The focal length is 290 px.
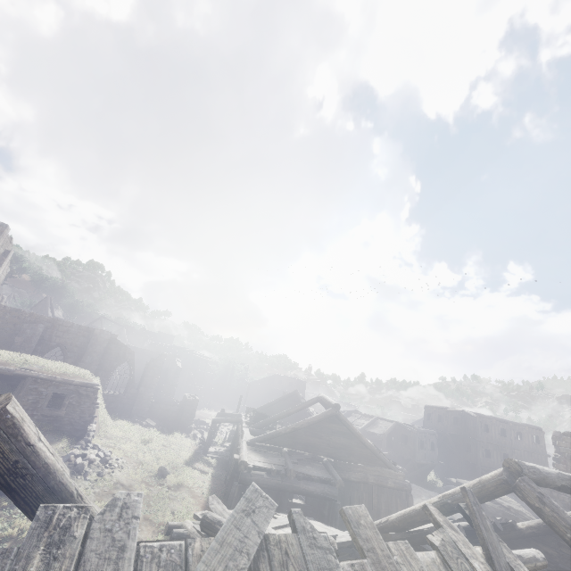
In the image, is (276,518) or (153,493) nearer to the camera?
(276,518)

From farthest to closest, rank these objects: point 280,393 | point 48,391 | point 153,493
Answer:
point 280,393 > point 48,391 > point 153,493

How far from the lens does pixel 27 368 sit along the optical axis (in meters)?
16.6

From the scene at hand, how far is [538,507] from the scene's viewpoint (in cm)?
566

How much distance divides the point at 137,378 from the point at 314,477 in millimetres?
39212

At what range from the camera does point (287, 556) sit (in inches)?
110

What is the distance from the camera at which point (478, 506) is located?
14.3ft

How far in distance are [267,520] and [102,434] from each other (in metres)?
20.7

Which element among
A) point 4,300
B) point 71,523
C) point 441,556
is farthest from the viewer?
point 4,300

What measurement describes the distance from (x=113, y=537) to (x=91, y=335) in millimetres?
27734

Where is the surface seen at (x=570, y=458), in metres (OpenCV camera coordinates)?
(21.78, 13.19, 21.81)

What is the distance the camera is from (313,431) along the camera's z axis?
15.6 m

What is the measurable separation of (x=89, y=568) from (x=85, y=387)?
1945 cm

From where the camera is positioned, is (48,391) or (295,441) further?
(48,391)

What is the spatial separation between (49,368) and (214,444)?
50.1 feet

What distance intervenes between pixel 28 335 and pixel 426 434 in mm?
39043

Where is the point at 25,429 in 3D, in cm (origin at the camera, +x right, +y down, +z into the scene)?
(-249, 138, 274)

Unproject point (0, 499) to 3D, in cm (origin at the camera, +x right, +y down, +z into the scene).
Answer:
(-1073, 805, 1075)

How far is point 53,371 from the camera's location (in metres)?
17.4

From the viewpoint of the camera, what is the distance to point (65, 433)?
1630cm

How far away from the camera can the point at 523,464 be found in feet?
21.0

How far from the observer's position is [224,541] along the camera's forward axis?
260 cm

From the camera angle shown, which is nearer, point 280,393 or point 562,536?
point 562,536
